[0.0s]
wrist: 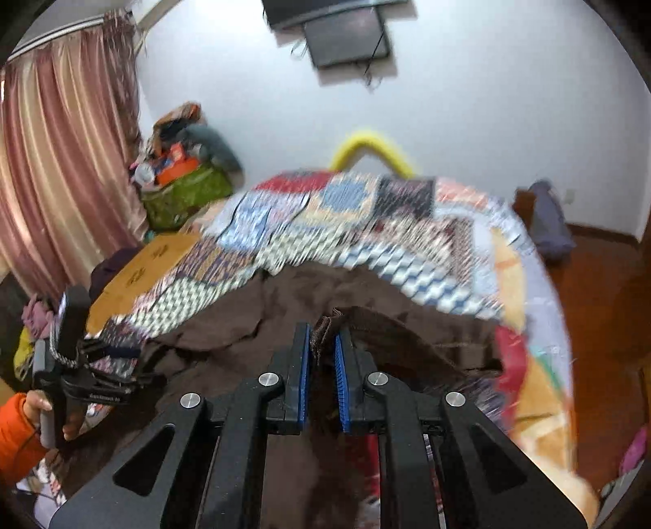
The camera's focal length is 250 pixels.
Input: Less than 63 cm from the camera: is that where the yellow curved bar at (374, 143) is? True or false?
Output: false
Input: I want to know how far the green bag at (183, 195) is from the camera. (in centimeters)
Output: roughly 132.6 cm
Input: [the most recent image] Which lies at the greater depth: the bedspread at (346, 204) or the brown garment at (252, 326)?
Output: the bedspread
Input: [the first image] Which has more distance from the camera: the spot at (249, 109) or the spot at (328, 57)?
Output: the spot at (249, 109)
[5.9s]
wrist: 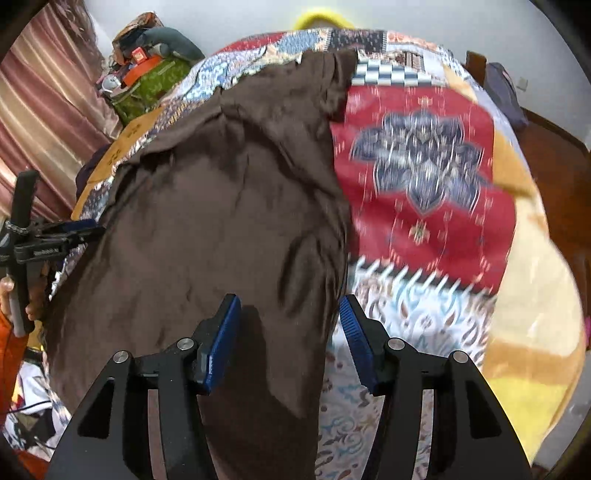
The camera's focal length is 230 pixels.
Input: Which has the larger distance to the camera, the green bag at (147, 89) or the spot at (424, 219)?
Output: the green bag at (147, 89)
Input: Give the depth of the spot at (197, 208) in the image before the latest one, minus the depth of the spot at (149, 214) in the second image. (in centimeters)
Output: 93.1 cm
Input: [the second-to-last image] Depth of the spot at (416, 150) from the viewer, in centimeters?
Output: roughly 113.3 cm
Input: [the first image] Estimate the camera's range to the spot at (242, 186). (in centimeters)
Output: roughly 168.6 cm
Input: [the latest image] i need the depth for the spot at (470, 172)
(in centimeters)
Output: roughly 10.7 cm
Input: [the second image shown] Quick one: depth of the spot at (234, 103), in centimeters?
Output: roughly 19.5 cm
